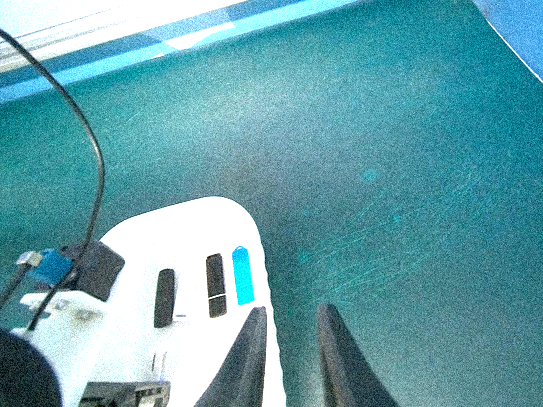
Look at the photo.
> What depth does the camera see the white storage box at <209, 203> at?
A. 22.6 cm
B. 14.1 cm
A
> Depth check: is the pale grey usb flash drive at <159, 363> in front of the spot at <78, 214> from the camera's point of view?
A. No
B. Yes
B
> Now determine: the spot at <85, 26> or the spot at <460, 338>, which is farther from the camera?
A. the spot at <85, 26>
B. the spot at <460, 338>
A
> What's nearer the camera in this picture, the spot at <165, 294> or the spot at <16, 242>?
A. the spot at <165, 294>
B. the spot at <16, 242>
A
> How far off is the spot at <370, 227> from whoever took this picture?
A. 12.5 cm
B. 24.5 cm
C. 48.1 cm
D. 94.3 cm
B
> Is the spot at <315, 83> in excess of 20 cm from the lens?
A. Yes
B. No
A
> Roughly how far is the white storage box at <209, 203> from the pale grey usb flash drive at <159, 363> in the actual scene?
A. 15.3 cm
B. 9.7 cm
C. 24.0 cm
A
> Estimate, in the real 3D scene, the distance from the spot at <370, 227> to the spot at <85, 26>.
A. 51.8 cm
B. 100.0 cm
A
